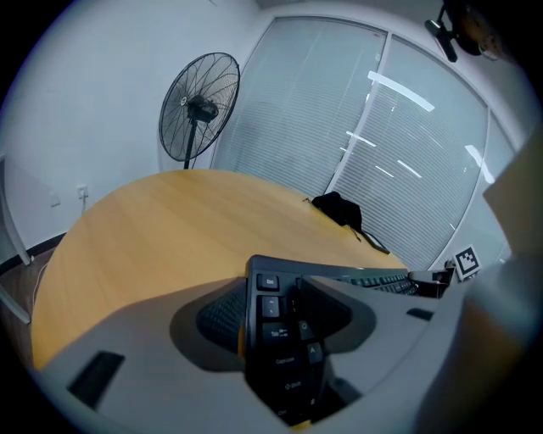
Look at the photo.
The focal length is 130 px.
the point at <369, 184> observed depth (meters) = 0.691
far object the point at <237, 115> vs the point at <318, 124> = point at <237, 115>
the point at <271, 104> observed depth (meters) = 0.781
distance camera to the point at <320, 108> (meters) = 0.675
